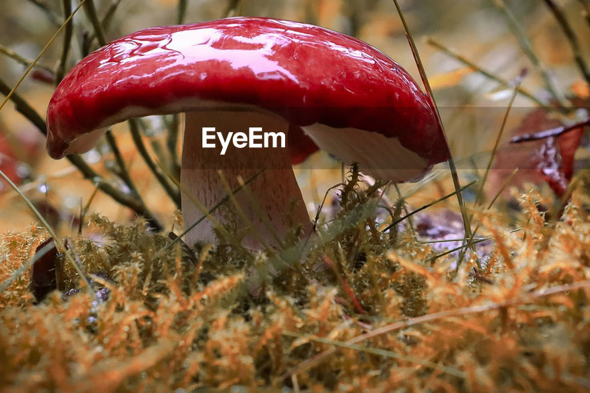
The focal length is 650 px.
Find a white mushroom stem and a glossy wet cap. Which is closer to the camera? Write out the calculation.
White mushroom stem: pixel (226, 177), depth ≈ 15.2 cm
Glossy wet cap: pixel (254, 81), depth ≈ 11.8 cm
Comparison: 11.8 < 15.2
Answer: glossy wet cap
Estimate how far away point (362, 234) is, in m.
0.142
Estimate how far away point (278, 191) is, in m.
0.153
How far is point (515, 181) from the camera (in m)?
0.229
